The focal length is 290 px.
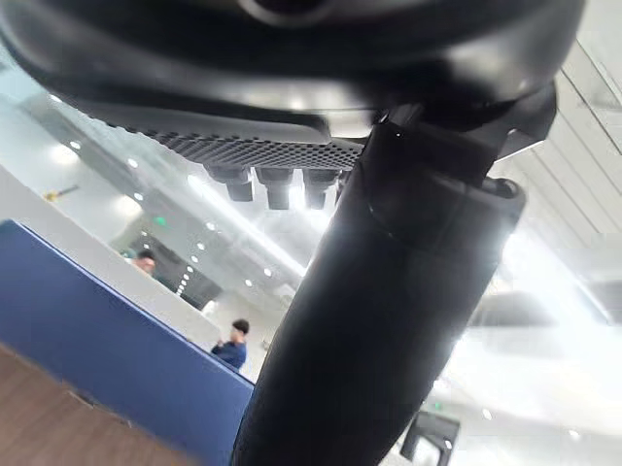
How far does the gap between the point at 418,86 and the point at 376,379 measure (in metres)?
0.048

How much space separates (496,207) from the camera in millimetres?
46

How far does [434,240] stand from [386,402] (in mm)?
29

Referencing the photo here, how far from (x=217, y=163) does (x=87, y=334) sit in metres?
0.089

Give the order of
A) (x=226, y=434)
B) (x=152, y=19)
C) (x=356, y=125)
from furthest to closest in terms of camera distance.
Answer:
(x=226, y=434) > (x=356, y=125) > (x=152, y=19)

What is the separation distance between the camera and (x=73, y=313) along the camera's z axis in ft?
0.382

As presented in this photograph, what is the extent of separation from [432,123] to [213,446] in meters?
0.145

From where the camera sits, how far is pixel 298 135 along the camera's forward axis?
60 mm

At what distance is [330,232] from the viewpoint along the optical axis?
0.179 ft

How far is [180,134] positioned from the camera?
2.43 inches

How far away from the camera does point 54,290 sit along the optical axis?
11.6cm

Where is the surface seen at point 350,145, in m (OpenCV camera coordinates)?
(0.007, -0.027, 0.076)

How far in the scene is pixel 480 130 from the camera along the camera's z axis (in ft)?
0.157

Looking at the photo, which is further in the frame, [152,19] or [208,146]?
[208,146]

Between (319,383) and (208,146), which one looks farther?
(208,146)

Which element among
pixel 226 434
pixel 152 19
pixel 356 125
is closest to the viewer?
pixel 152 19

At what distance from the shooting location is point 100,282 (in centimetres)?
13.1

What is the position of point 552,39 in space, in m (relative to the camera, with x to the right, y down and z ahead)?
(0.031, -0.029, 0.039)

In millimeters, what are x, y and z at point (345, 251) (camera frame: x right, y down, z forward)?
(4, 1, 51)

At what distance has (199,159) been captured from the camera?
87 mm

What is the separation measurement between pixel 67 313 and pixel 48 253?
29mm
